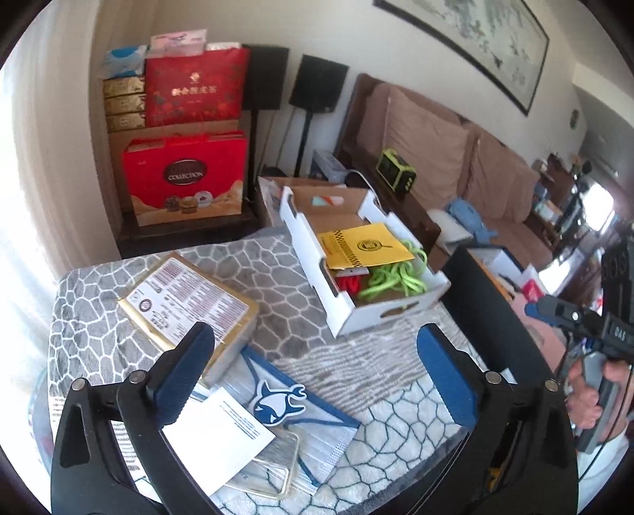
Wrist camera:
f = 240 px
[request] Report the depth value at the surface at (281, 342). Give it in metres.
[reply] About 0.271 metres from the camera.
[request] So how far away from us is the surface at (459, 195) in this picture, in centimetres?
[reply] I'd say 120.8 centimetres.
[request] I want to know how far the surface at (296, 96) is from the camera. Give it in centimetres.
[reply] The depth is 79.3 centimetres.
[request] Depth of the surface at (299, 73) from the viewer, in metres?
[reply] The depth is 0.731 metres.
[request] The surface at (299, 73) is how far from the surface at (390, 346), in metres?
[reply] Somewhere around 0.922 metres.
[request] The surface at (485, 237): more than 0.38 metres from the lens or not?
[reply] yes
